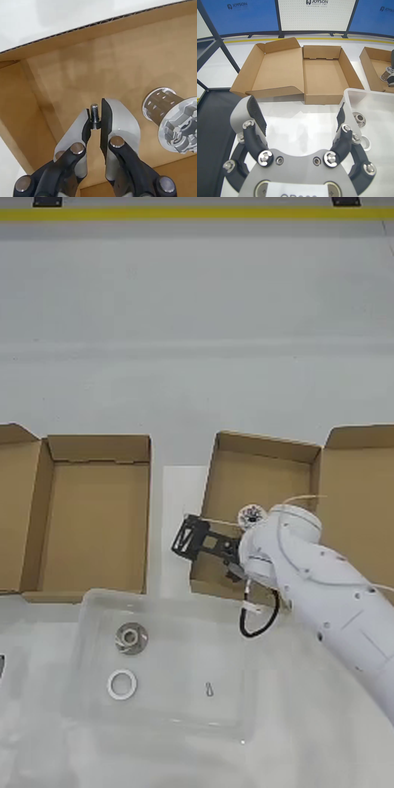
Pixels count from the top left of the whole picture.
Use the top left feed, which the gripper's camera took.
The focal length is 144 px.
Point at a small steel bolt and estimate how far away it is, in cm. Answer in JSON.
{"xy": [95, 117], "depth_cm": 11.7}
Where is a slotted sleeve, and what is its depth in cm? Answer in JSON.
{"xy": [181, 124], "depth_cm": 11.6}
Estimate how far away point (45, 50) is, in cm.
13.3
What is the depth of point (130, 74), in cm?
16.3
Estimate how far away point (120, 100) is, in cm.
17.4
